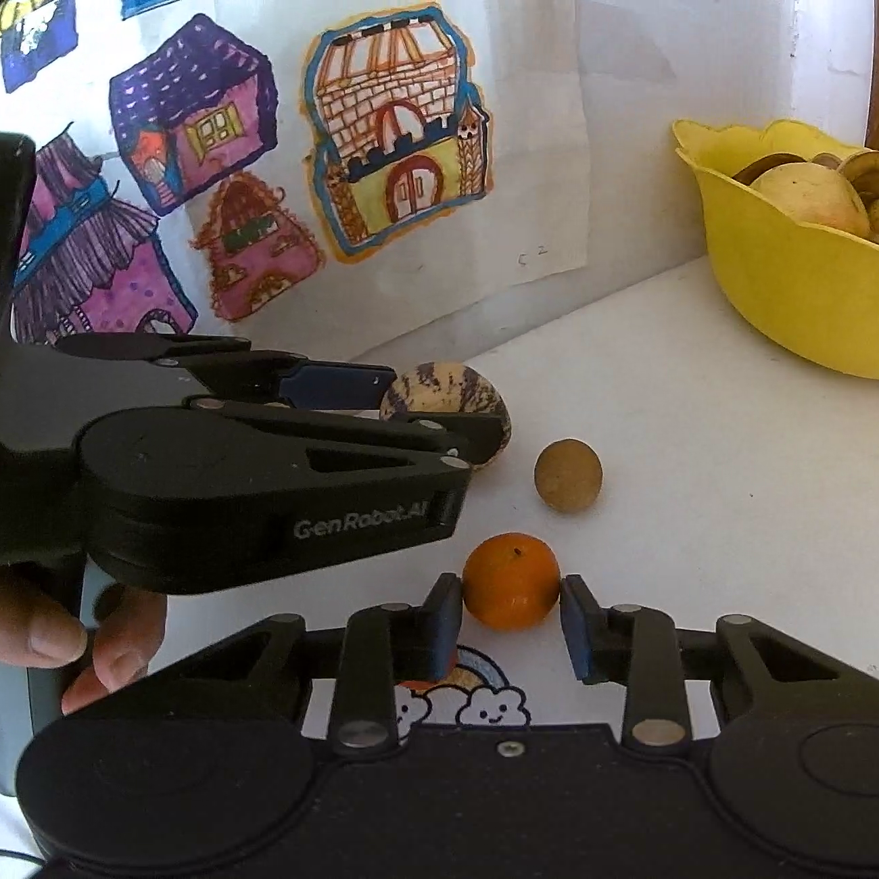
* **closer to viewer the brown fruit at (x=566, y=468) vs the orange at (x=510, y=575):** the orange
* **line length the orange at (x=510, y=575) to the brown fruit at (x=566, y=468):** 2.5 in
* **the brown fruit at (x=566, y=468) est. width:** 1.0 in
